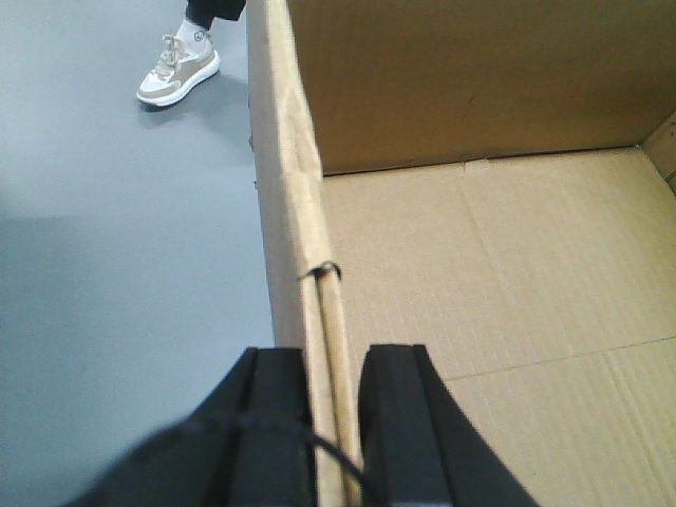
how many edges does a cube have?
12 edges
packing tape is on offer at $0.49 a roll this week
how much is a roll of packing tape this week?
$0.49 a roll
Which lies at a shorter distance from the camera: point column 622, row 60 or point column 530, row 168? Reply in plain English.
Point column 622, row 60 is closer.
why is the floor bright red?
the floor isn't red, it's a bluish grey.
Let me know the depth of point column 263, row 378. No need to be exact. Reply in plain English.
Depth: 0.10 meters.
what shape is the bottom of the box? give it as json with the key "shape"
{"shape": "rectangle"}
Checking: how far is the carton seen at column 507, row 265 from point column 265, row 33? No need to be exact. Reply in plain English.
The distance is about 0.25 meters.
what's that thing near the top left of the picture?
it's a beige and white sneaker on someone's foot.
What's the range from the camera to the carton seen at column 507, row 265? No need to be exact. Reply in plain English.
That's 0.34 meters.
